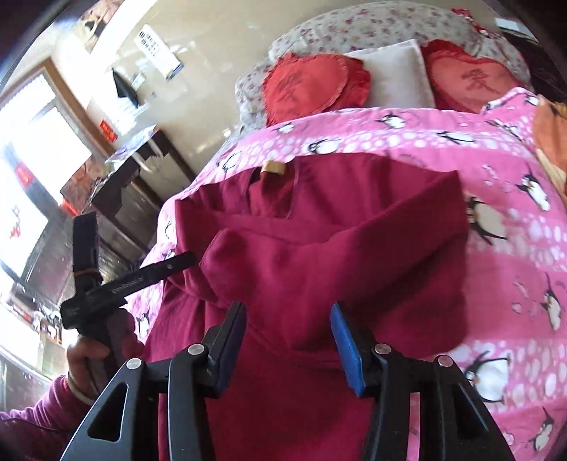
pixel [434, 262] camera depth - 14.9 centimetres.
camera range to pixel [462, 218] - 13.5 centimetres.
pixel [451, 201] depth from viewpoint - 13.6 centimetres.
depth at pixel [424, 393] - 5.8 centimetres.
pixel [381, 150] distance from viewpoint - 23.1 centimetres.
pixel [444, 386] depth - 5.0 centimetres.
